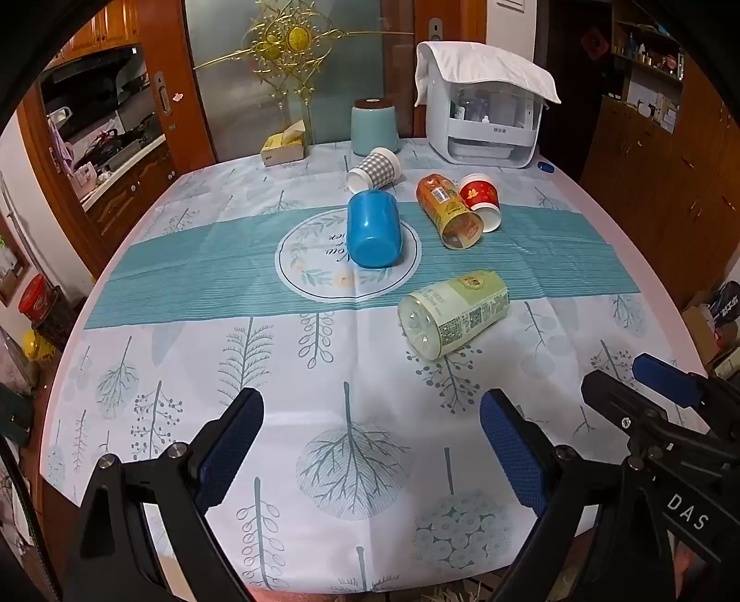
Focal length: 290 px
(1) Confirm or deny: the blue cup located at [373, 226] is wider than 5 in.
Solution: No
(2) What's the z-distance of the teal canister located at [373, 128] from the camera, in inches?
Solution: 21
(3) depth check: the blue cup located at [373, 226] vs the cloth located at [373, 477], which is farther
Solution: blue cup
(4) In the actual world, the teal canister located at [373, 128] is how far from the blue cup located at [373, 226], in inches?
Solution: 14
